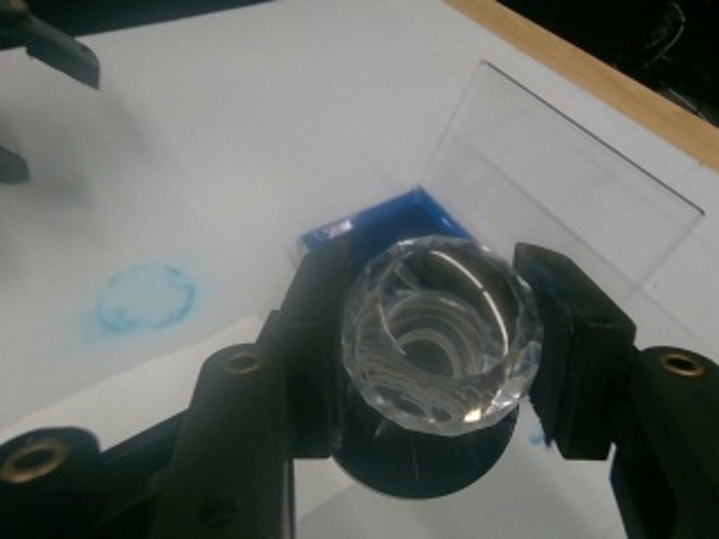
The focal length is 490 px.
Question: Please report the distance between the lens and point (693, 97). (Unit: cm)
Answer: about 170.1 cm

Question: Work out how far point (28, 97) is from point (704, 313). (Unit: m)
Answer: about 0.482 m

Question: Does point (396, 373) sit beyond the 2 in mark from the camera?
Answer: yes

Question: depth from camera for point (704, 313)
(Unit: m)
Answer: about 0.269 m

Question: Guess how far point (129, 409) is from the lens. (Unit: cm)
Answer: about 22.7 cm

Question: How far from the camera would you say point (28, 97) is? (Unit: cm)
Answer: about 37.6 cm

